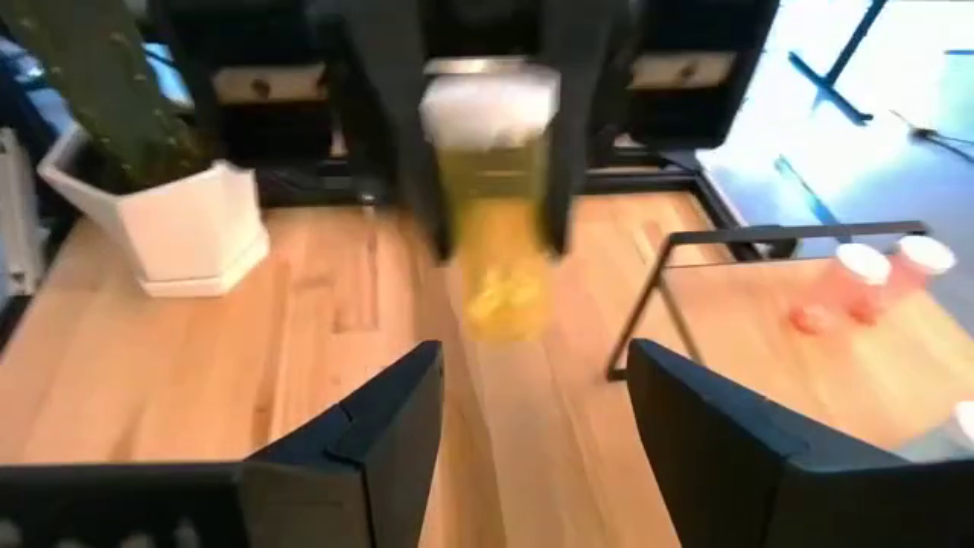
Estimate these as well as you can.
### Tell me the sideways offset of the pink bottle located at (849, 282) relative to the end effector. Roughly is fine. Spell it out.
right by twenty centimetres

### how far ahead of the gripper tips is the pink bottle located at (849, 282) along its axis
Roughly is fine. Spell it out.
eighteen centimetres

